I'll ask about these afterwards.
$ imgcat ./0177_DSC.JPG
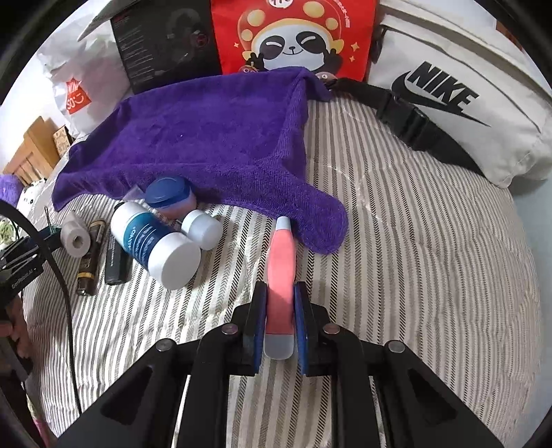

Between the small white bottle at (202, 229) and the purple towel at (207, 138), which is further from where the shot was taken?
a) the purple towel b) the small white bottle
a
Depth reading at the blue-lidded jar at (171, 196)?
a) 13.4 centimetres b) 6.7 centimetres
a
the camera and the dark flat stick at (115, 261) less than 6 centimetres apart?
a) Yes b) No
b
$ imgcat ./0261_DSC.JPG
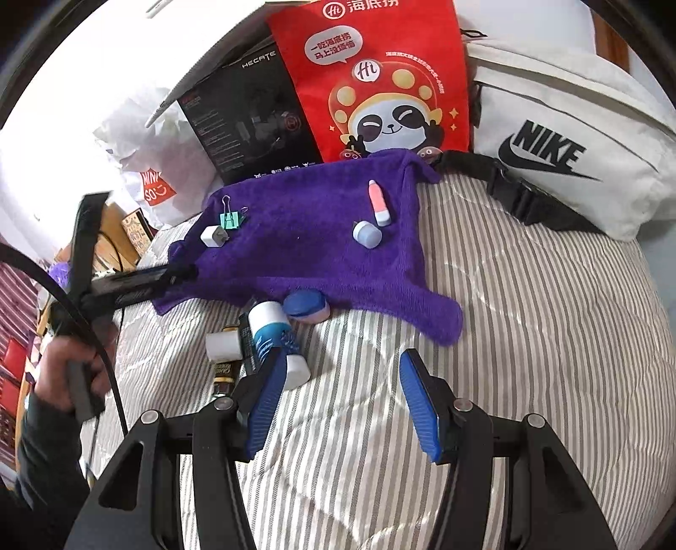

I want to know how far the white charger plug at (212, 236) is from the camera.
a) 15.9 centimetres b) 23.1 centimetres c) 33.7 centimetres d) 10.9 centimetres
c
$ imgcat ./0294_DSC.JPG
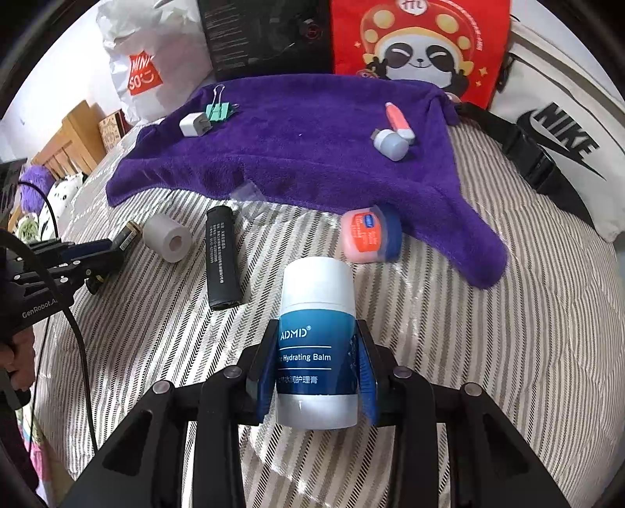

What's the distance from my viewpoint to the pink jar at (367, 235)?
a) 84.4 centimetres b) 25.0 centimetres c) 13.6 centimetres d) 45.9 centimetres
c
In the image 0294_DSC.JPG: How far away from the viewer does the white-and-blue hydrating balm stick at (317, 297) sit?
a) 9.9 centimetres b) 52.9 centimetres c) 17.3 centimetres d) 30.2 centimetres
a
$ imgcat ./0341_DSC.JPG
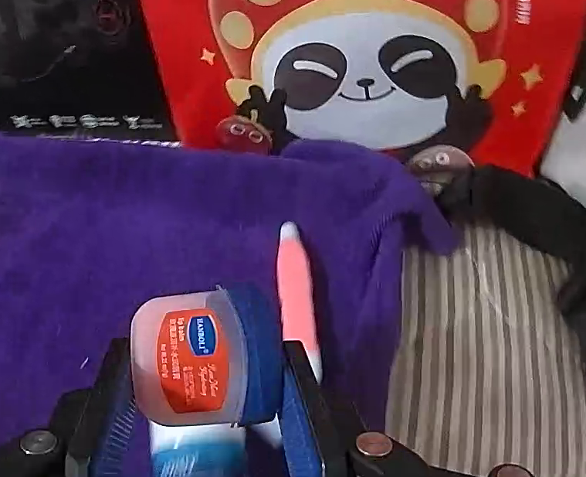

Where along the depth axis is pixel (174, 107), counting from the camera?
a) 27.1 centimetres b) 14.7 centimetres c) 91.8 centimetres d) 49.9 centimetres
a
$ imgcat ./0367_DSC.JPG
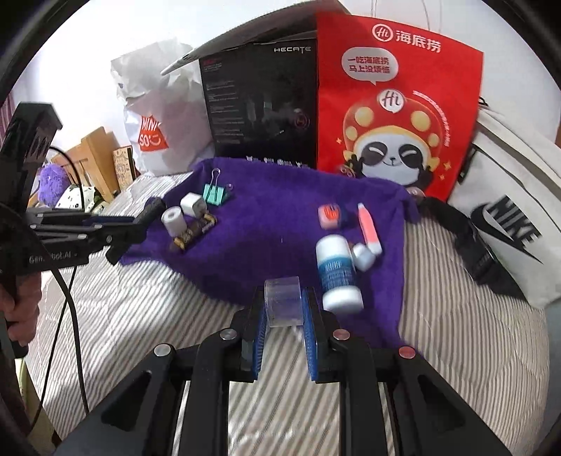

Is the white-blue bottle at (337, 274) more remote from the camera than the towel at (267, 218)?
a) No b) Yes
a
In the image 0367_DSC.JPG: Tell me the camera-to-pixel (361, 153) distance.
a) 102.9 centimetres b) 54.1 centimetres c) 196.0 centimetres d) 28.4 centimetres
d
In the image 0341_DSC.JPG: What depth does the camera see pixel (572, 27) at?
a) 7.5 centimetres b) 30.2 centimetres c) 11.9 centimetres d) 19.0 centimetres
d
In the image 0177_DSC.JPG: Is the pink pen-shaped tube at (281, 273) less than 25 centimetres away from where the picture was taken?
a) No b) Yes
b
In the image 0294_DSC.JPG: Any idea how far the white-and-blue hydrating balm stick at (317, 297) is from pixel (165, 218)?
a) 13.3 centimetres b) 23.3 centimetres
a
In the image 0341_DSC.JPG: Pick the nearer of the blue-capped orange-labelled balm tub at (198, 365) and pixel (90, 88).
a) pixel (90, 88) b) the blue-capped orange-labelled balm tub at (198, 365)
b
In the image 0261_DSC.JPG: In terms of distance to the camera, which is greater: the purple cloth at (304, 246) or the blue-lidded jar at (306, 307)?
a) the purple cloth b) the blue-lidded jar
a
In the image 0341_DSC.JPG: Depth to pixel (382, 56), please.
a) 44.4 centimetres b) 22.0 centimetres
b
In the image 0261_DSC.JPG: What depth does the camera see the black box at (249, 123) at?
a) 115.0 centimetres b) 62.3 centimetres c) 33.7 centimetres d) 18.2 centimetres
c
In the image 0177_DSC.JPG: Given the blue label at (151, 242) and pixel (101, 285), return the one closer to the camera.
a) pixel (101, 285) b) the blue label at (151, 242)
b
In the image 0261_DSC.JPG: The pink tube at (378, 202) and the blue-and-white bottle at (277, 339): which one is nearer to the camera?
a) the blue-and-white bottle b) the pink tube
a
